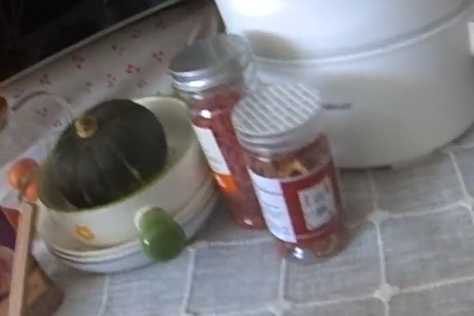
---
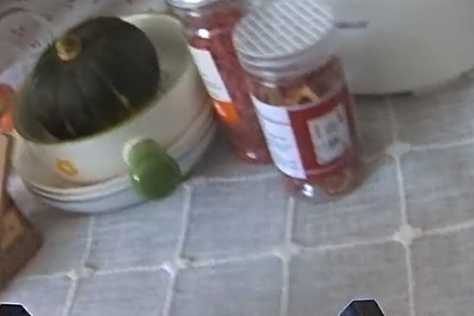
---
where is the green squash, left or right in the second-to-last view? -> Left
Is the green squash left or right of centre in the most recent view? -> Left
